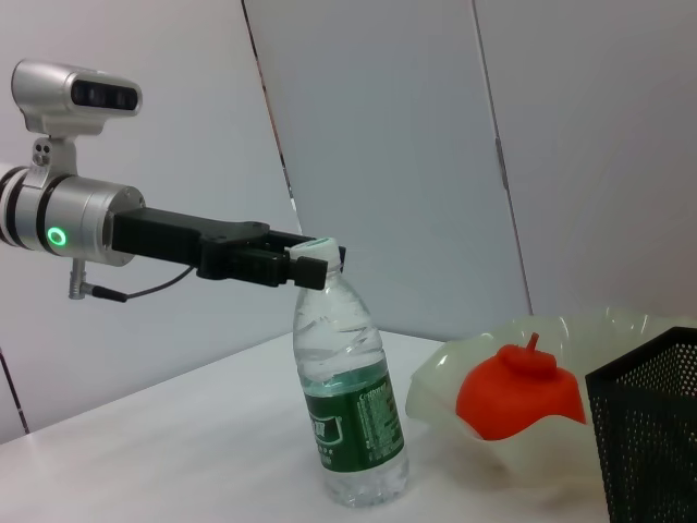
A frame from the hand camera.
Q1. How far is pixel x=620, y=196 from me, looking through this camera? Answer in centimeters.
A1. 51.2 centimeters

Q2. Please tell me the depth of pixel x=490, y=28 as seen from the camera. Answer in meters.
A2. 0.571 meters

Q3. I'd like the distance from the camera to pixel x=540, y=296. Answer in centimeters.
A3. 61.0 centimeters

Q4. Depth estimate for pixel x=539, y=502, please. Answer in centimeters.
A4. 40.3 centimeters

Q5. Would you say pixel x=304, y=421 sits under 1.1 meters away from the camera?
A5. yep

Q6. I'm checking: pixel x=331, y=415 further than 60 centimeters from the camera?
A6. nope

